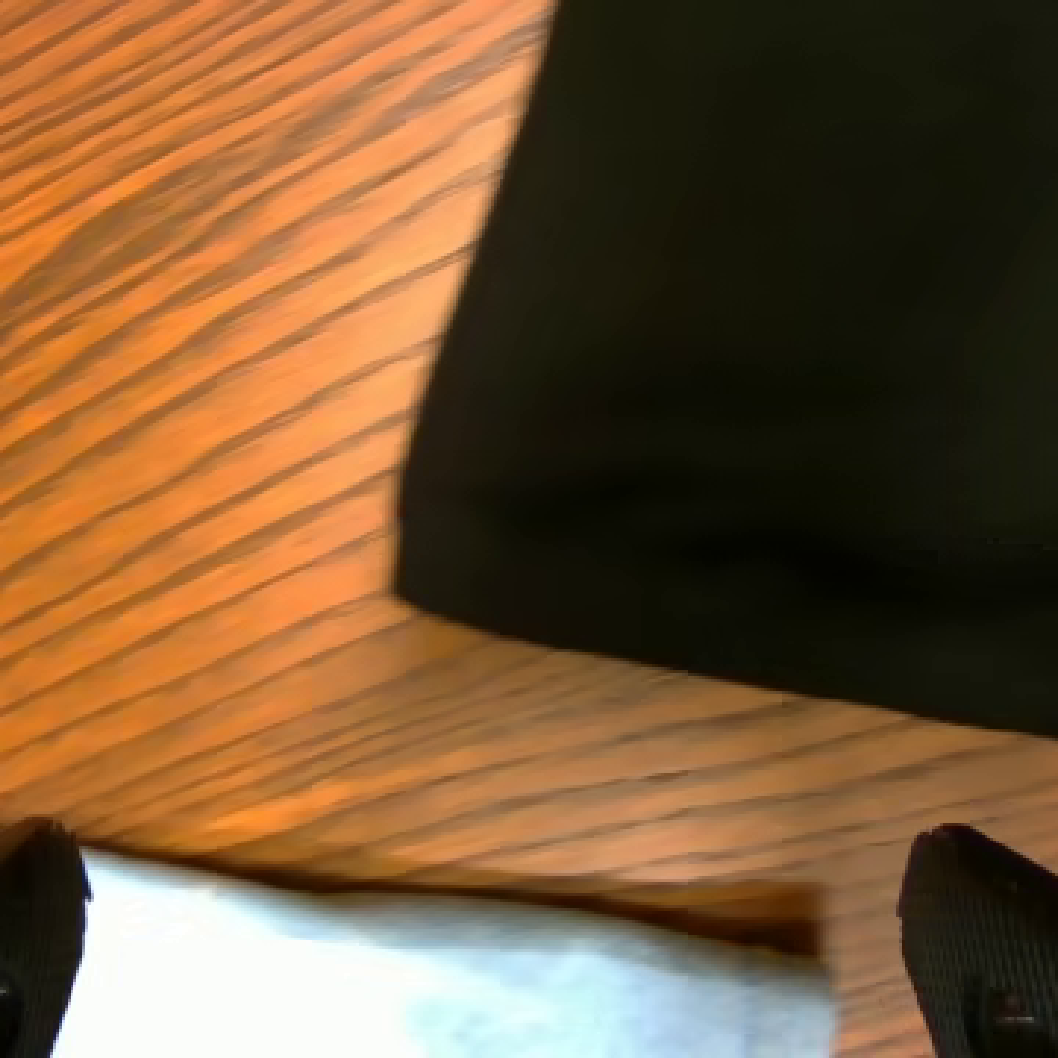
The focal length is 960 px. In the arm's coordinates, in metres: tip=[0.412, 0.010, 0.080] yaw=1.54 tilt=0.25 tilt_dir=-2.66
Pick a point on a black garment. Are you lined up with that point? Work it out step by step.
Black garment: pixel (927, 427)
Where the gripper would land: (551, 616)
Offset right in the image ≈ 0.063 m
Offset up in the image ≈ 0.037 m
Image right, in the arm's axes = (cos(yaw), sin(yaw)) = (cos(1.54), sin(1.54)) = (0.031, 1.000)
Image up, in the arm's axes = (-sin(yaw), cos(yaw)) = (-1.000, 0.031)
Move = offset right × image right + offset up × image up = 0.063 × (0.031, 1.000) + 0.037 × (-1.000, 0.031) = (-0.035, 0.064) m
Target = tip + move = (0.412, 0.010) + (-0.035, 0.064) = (0.377, 0.074) m
Distance to move = √((-0.035)² + 0.064²) = 0.073 m
Lined up (within 0.02 m)? 0.073 ≥ 0.02, so no
